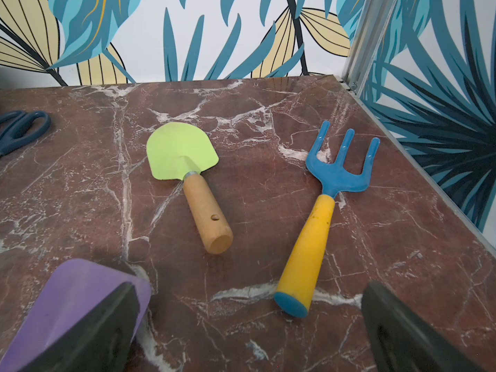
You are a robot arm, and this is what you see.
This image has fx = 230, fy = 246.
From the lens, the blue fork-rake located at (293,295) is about 6.3 inches away.
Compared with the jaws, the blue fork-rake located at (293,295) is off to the right.
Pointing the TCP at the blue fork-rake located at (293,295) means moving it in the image down.
